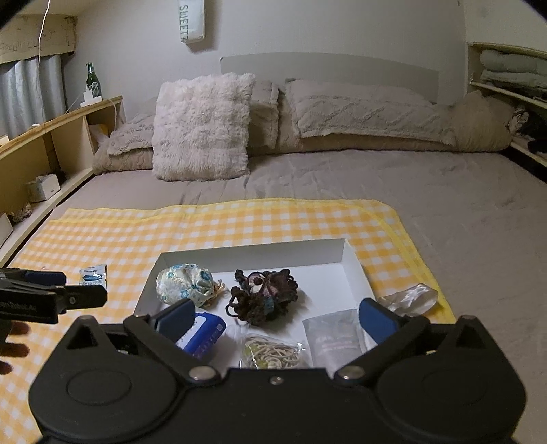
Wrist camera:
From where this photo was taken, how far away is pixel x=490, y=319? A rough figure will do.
It's about 29 centimeters away.
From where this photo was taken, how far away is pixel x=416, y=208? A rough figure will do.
It's about 56 centimeters away.
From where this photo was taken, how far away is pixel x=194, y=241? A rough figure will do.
It's about 51 centimeters away.
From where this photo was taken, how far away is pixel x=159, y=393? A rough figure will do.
It's about 4 centimeters away.
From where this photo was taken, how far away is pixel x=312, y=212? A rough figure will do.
It's about 56 centimeters away.
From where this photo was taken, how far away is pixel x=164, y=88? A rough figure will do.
It's about 74 centimeters away.
